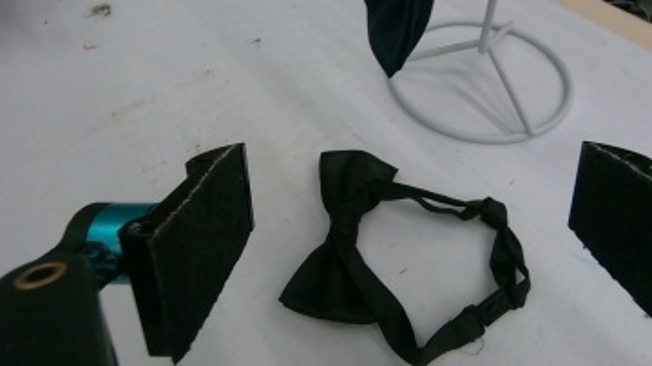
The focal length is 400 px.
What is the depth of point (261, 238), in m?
0.216
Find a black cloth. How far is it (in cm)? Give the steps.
Location: (335, 290)
Edge pixels: (328, 236), (520, 306)
Span in pixels = sqrt((520 - 328)**2 + (306 - 236)**2) = 204 px
True span ~ 9.9 cm
Depth = focal length * true span / span in pixels = 400 * 9.9 / 204 = 19.4 cm
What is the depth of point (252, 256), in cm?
20.9
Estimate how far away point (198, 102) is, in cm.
28.1
